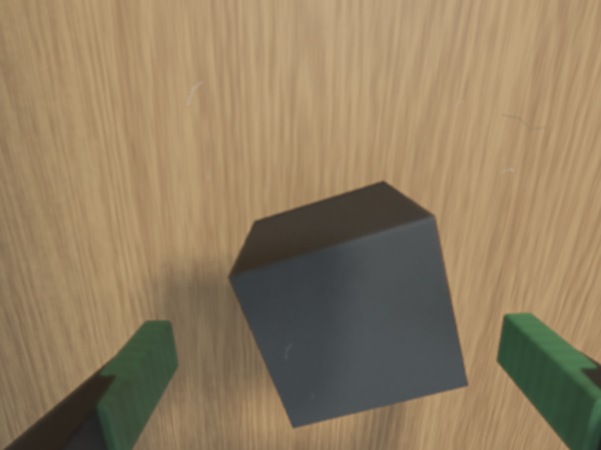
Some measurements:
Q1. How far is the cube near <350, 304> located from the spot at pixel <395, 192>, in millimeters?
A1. Just about 36 mm.

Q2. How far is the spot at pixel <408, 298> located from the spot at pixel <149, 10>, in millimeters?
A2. Just about 106 mm.

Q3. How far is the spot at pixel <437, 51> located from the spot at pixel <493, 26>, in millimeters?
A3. Just about 17 mm.

